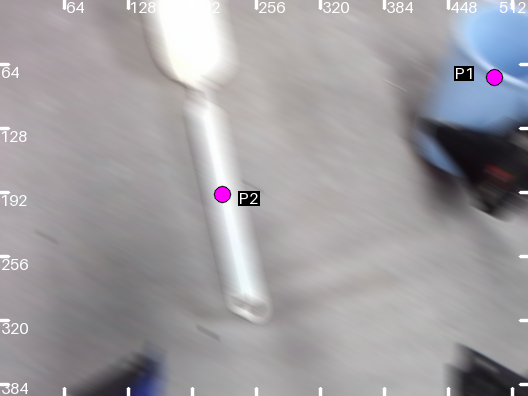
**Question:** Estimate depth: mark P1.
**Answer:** 34.1 centimetres

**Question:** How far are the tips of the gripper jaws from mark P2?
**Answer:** 25.1 centimetres

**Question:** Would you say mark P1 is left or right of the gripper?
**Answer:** Right

